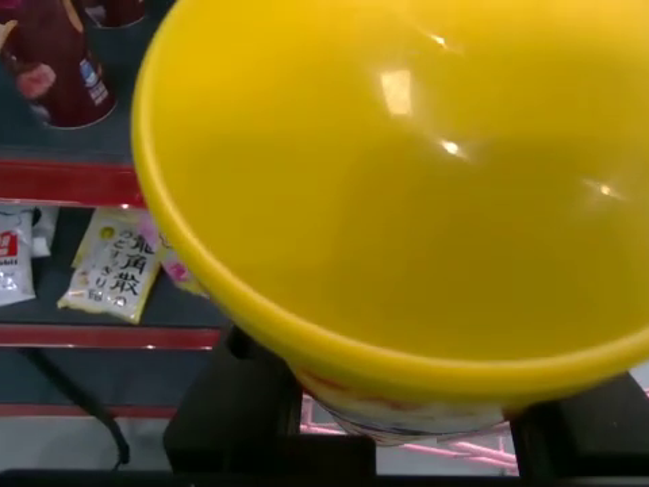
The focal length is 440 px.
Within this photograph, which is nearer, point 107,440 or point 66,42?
point 66,42

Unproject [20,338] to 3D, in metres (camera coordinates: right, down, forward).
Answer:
(-0.487, 0.154, 0.754)

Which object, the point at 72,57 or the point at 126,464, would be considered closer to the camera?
the point at 72,57

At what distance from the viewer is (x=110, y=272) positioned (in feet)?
2.47

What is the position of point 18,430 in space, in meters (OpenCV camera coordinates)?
(-0.724, 0.445, 1.112)

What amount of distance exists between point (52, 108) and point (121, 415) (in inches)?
36.07

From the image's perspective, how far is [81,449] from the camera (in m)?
1.09

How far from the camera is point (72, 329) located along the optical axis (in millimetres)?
741

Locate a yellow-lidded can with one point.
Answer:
[454,176]

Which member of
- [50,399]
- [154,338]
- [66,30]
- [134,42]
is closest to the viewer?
[66,30]

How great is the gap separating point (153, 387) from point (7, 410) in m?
0.33

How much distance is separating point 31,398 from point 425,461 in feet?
3.07

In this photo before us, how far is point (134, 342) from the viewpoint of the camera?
755 mm

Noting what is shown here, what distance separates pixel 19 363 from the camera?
1090 mm

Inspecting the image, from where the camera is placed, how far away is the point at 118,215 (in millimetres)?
800

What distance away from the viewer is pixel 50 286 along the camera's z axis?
2.507 ft

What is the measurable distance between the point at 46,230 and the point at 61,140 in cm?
48.8

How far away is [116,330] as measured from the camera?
739 millimetres
